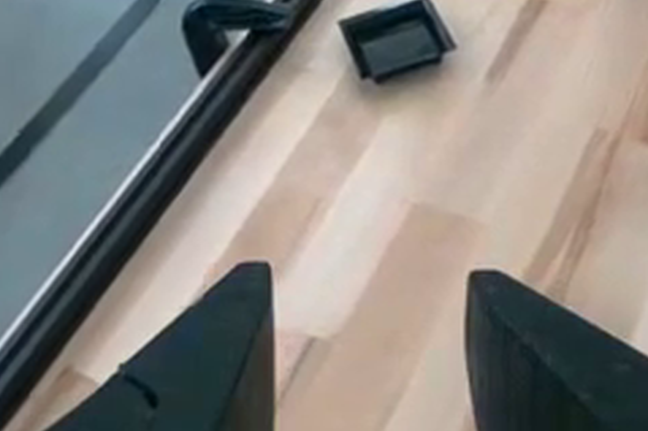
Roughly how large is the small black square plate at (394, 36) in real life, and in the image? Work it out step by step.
Real size: about 6.1 cm
Edges: (352, 53), (442, 23)
Size in pixels = sqrt((442 - 352)^2 + (53 - 23)^2) = 95 px
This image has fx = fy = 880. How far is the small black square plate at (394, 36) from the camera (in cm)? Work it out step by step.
Depth = focal length * real size / size in pixels = 880 * 6.1 / 95 = 56.5 cm
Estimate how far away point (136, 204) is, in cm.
52.4
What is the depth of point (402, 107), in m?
0.54
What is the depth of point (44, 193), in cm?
185.6
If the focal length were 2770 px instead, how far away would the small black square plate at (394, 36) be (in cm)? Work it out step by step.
Depth = focal length * real size / size in pixels = 2770 * 6.1 / 95 = 177.9 cm
